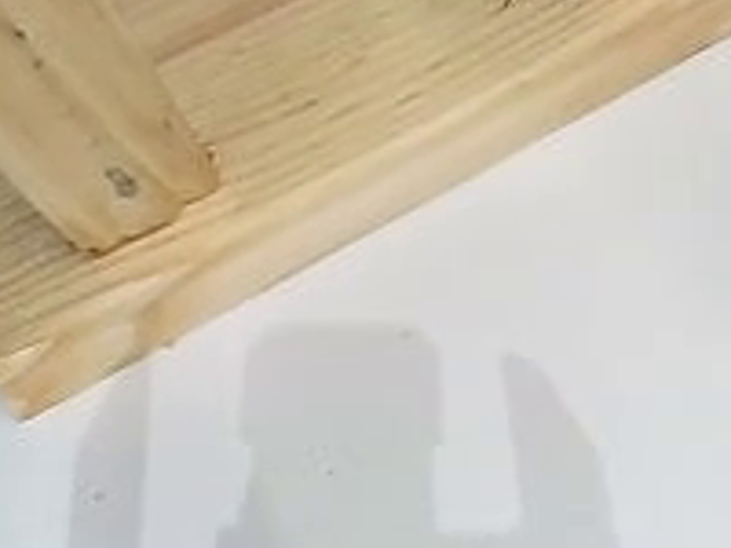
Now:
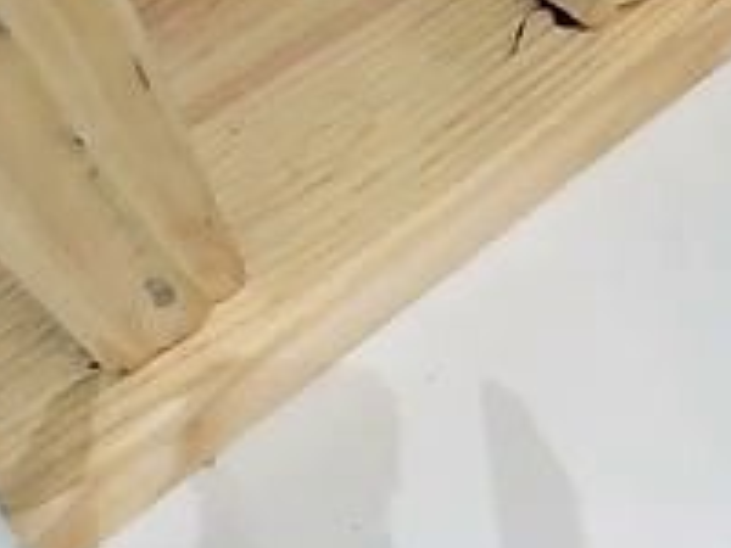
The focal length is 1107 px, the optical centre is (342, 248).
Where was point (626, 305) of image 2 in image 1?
[625, 278]
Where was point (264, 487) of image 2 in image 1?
[269, 448]
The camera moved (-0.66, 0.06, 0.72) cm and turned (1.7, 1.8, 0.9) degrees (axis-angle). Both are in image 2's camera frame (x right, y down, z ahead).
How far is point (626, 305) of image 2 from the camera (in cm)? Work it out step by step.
In image 1: (625, 278)
Lens distortion: small
Without the rotation = (625, 278) rotated by (-1.7, -1.8, -0.9) degrees = (589, 306)
Disparity in x = 589 − 626 = -37 px
Pixels from centre = 589 − 342 = 247 px
Depth = (focal length × move right − pixels from centre × move ahead) / disparity = (1107 × (-0.66) − 247 × 0.72) / (-37) = (-730.62 − 177.84) / (-37) = -908.46 / (-37) = 24.6 cm
